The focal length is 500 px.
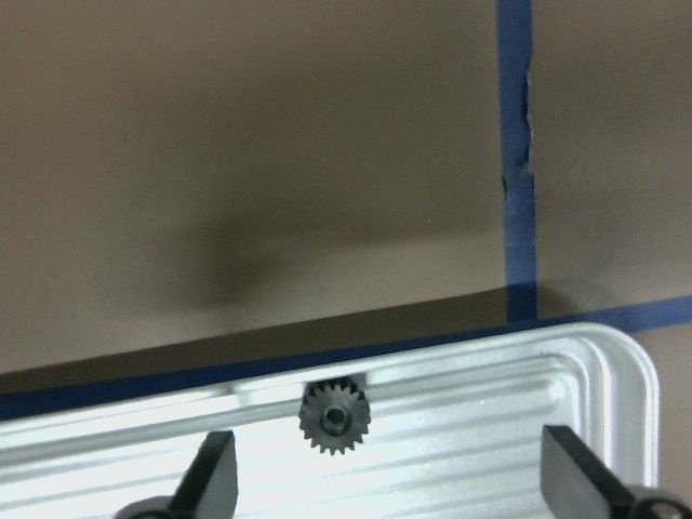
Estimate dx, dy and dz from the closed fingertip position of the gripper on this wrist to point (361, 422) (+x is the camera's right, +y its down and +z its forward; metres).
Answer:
(-0.008, -0.010, -0.012)

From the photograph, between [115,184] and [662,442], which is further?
[662,442]

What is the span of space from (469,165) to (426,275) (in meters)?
0.035

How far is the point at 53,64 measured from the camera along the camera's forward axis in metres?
0.135

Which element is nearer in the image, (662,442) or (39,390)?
(39,390)

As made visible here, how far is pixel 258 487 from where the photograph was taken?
6.51 inches

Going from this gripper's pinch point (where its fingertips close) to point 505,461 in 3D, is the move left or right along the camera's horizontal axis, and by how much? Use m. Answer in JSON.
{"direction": "right", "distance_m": 0.042}

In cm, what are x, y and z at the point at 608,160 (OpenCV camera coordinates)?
(7.9, -3.0, 15.3)

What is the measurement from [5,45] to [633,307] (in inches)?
7.91

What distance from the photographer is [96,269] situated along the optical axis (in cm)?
14.8

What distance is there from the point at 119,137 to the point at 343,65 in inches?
2.58

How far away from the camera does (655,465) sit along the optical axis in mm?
162

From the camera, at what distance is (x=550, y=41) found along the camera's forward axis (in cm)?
14.3

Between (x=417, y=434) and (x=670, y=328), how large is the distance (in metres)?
0.092

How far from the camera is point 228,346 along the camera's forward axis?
6.16 inches

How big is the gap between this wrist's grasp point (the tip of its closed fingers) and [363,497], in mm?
26

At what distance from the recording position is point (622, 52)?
0.146 metres

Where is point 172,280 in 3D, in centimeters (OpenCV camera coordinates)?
(-5.3, 0.6, 15.1)

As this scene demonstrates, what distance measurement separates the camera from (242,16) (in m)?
0.136

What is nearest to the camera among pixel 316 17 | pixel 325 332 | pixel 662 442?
pixel 316 17

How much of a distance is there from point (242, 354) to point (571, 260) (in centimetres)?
10.8

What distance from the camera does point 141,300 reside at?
15.1cm

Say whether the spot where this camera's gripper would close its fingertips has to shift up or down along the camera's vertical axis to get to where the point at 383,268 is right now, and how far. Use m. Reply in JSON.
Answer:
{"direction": "up", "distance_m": 0.055}

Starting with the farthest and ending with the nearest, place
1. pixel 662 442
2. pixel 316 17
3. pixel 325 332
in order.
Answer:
pixel 662 442 > pixel 325 332 > pixel 316 17

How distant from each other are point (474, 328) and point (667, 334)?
6.7cm

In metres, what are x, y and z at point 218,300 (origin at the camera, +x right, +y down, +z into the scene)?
(-0.039, 0.012, 0.153)
